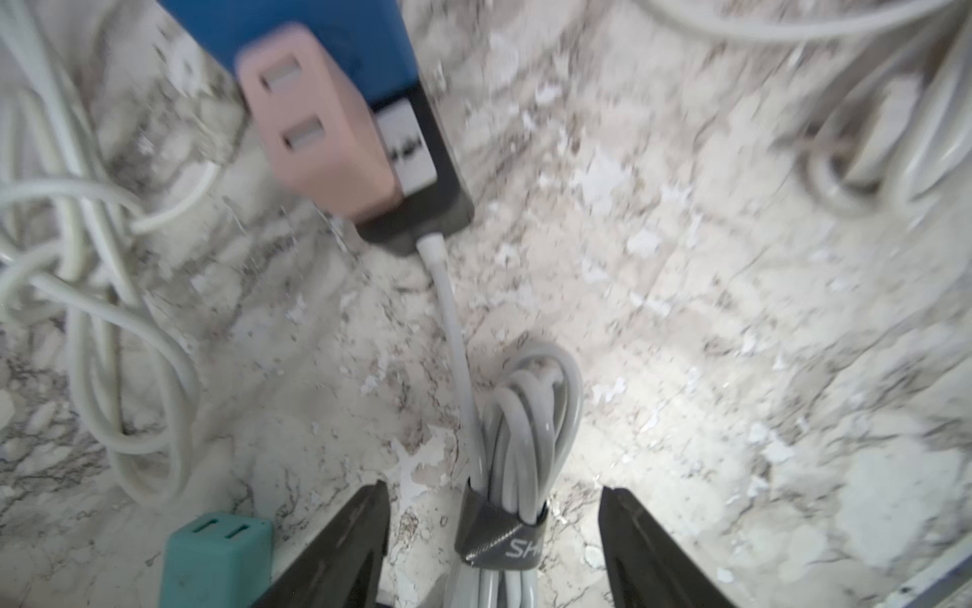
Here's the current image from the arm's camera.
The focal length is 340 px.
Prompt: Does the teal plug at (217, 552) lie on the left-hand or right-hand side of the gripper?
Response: Left, no doubt.

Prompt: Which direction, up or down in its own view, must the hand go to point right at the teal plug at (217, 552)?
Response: Needs to go down.

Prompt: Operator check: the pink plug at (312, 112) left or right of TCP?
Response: Left for the pink plug at (312, 112).

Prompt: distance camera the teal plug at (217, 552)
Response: Roughly 15.9 centimetres.

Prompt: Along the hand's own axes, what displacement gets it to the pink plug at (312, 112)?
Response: It's 5.2 centimetres left, 9.1 centimetres up and 5.1 centimetres forward.

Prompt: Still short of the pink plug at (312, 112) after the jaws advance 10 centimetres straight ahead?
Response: no

